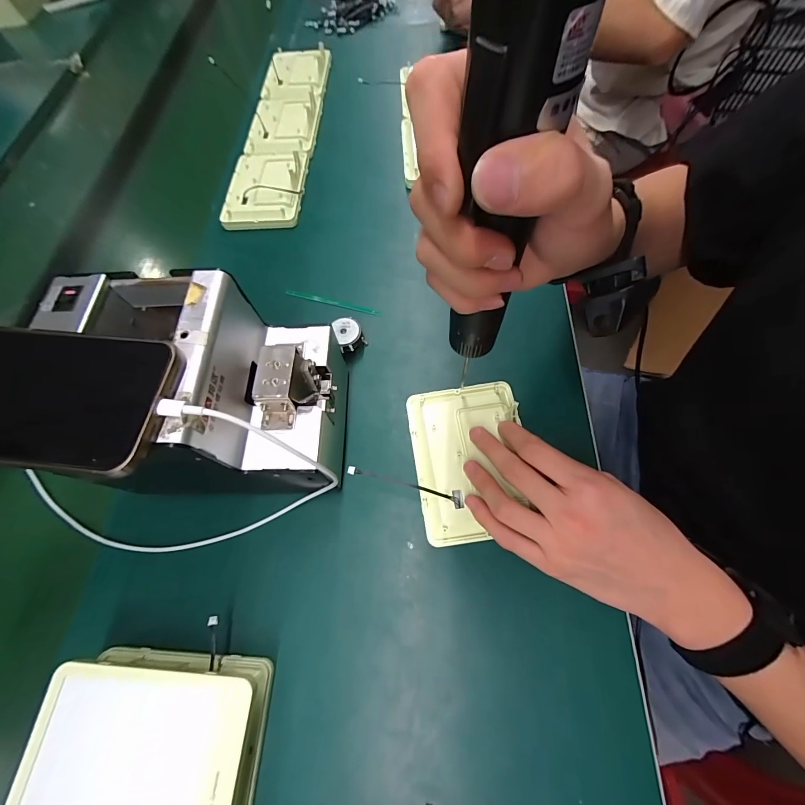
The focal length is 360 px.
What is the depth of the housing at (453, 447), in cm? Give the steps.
Edge pixels: (463, 387), (463, 544)
Real span: about 13.6 cm
Apparent span = 544 - 387 = 157 px
Depth = focal length * real span / apparent span = 360 * 13.6 / 157 = 31.2 cm
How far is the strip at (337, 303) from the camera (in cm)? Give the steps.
Edge pixels: (286, 292), (379, 314)
Real span: about 11.0 cm
Apparent span = sqrt((379 - 286)^2 + (314 - 292)^2) = 96 px
Depth = focal length * real span / apparent span = 360 * 11.0 / 96 = 41.2 cm
